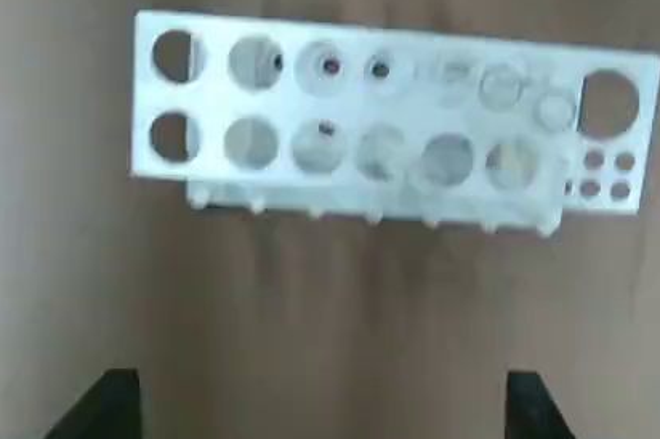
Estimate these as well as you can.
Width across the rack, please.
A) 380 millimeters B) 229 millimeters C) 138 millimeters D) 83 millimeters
D

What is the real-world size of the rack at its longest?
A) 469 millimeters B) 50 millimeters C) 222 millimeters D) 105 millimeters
C

